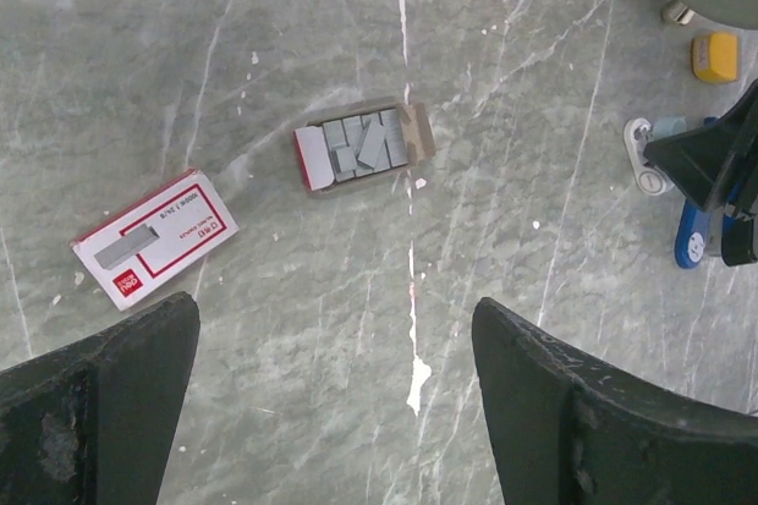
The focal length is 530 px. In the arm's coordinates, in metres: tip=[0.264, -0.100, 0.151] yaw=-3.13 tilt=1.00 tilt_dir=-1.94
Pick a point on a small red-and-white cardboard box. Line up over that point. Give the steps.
Small red-and-white cardboard box: pixel (166, 230)
Where the gripper would land: (201, 274)
Offset right in the picture ≈ -0.022 m
Offset up in the picture ≈ 0.022 m
Picture right, in the arm's axes = (cos(yaw), sin(yaw)) = (cos(-3.13), sin(-3.13)) = (-1.000, -0.012)
Picture up, in the arm's axes = (-sin(yaw), cos(yaw)) = (0.012, -1.000)
Move = offset right · picture right + offset up · picture up = -0.022 · (-1.000, -0.012) + 0.022 · (0.012, -1.000) = (0.022, -0.022) m
New position = tip + move = (0.264, -0.100) + (0.022, -0.022) = (0.286, -0.122) m
Length of the move = √(0.022² + (-0.022)²) = 0.031 m
Lined up before the move (within 0.02 m)? 0.031 ≥ 0.02, so no
